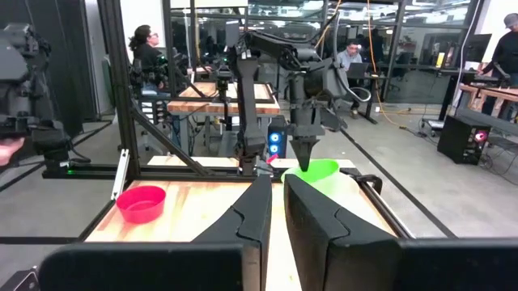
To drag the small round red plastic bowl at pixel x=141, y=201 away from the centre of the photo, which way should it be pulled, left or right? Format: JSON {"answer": "left"}
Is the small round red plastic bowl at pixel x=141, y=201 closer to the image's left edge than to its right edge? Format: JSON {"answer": "yes"}
